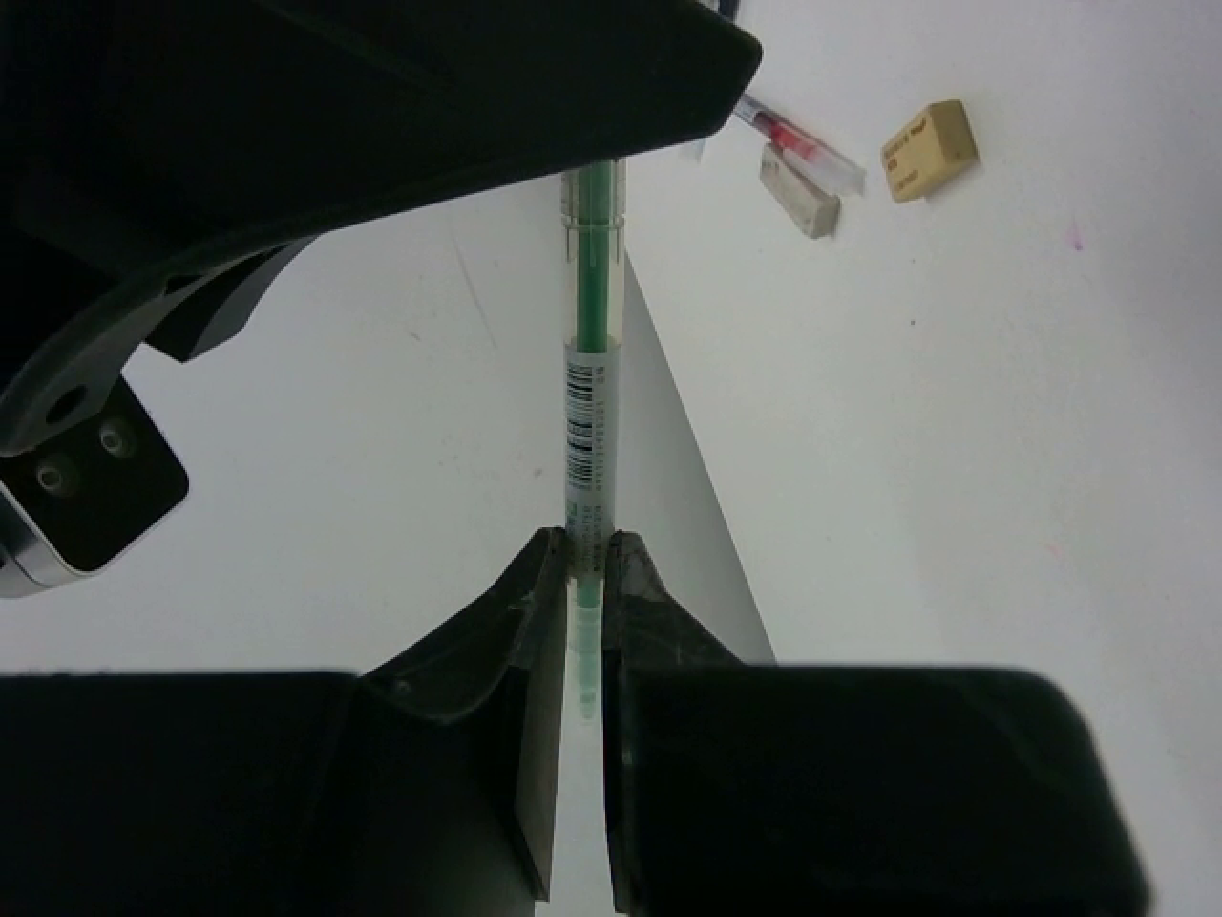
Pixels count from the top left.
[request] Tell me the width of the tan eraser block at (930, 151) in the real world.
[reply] approx. 3.1cm
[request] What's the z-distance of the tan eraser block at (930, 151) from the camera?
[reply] approx. 24.9cm
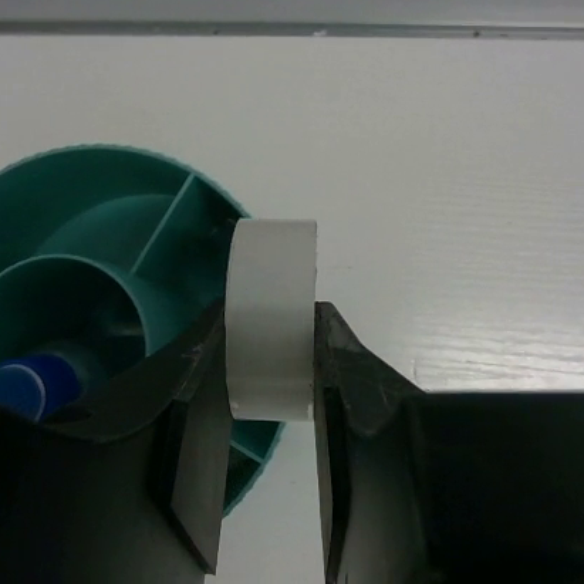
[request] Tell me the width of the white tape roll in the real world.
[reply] approx. 2.1cm
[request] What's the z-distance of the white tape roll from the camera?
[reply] approx. 13.1cm
